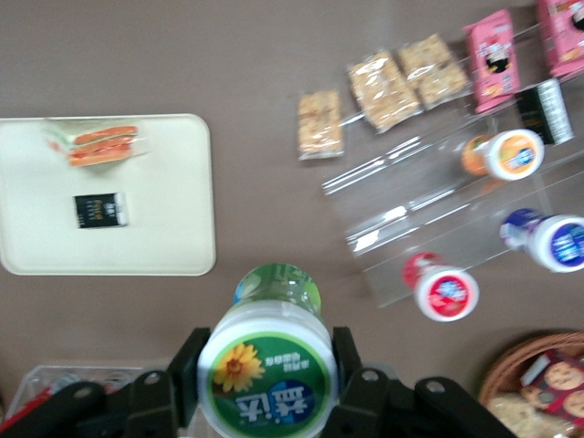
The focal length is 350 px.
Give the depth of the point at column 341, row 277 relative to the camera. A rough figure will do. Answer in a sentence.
The camera is 59 centimeters from the point at column 341, row 277.

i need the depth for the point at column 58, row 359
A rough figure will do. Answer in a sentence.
I'd estimate 64 centimeters.

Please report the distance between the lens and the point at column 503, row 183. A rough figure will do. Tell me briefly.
Estimated at 55 centimeters.

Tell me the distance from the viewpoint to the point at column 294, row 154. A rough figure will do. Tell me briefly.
57 centimeters or so.

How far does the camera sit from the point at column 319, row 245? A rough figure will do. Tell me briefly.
59 centimeters.

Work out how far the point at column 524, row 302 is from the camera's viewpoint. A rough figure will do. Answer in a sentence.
It's about 58 centimeters away.

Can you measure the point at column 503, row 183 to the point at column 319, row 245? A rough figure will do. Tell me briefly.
roughly 31 centimeters

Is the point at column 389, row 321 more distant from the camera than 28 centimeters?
yep

